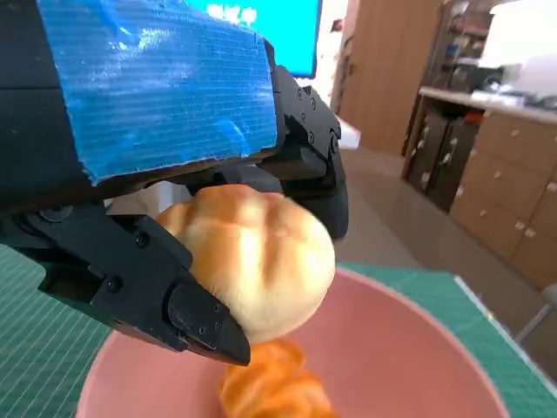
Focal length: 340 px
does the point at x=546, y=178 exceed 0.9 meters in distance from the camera yes
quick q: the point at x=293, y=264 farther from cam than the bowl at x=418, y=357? no
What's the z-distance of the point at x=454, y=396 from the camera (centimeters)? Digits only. 18.6
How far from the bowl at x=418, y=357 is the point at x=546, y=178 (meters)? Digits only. 1.931
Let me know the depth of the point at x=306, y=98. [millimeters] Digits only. 118
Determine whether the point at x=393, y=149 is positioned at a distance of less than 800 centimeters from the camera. yes
